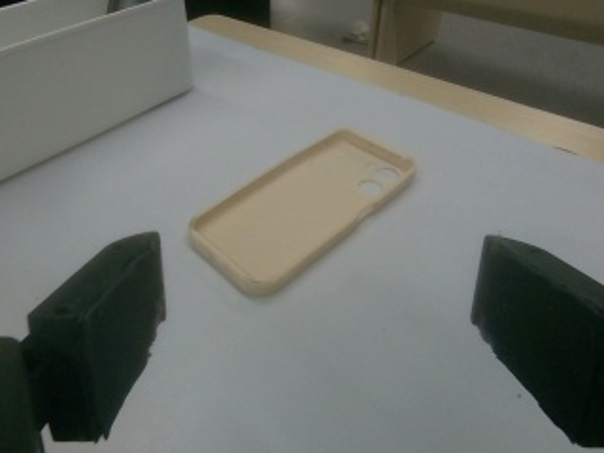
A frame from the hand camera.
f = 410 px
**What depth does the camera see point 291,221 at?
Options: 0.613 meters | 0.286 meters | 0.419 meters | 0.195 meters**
0.286 meters

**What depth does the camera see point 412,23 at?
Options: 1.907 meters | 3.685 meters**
1.907 meters

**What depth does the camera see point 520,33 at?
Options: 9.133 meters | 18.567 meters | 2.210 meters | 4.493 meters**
2.210 meters

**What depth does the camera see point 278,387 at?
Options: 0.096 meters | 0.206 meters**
0.206 meters

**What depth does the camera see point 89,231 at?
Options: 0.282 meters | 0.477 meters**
0.282 meters

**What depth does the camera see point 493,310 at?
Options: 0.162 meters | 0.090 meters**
0.090 meters

